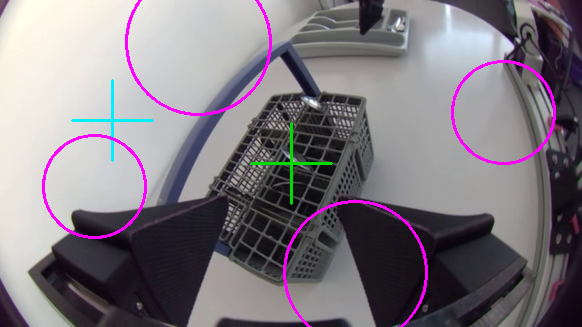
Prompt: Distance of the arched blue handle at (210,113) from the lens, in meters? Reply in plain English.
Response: The arched blue handle at (210,113) has a depth from the camera of 0.15 meters.

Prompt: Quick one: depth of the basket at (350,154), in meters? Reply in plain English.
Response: In this image, the depth of the basket at (350,154) is roughly 0.20 meters.

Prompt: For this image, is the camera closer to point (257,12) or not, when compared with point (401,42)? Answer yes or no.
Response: No.

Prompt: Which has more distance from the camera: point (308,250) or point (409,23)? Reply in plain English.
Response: Of point (409,23) and point (308,250), the one farther from the camera is point (409,23).

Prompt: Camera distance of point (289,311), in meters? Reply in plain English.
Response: The estimated depth of point (289,311) from the camera is 0.22 meters.

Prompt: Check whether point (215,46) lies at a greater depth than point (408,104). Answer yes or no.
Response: Yes.

